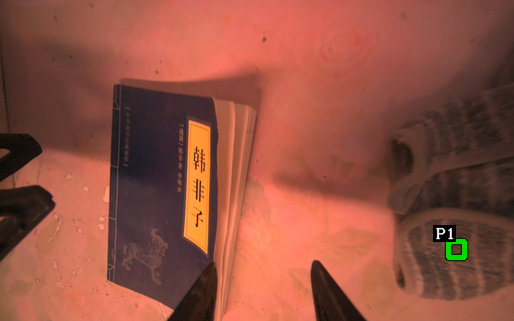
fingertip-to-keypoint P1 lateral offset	128 mm to the right
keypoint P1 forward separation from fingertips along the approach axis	19 mm
